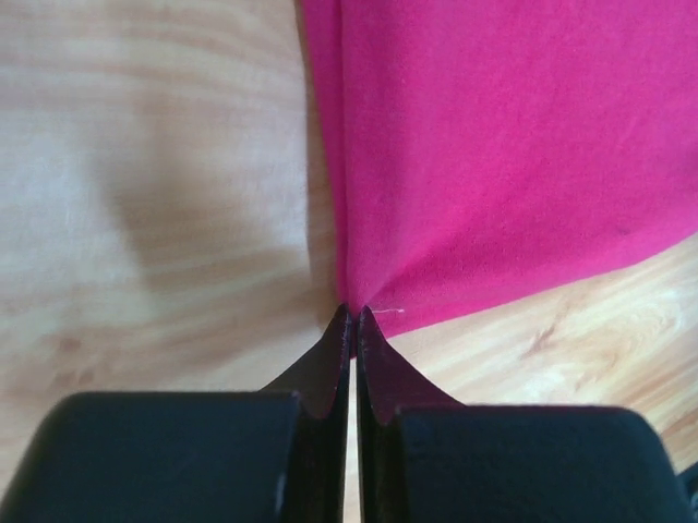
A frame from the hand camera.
In this image, the depth of the cloth at x=512, y=153 is roughly six inches.
Measured from the camera, the surface at x=423, y=33 is five inches away.
Behind the surface at x=327, y=493, at a greater camera distance, sits the surface at x=672, y=242, by six inches.
The real-world distance between the surface at x=541, y=63 and the surface at x=423, y=33 is approximately two inches.
Along the camera's viewing axis, the surface at x=242, y=326 is six inches out.
The depth of the surface at x=177, y=38 is four inches.
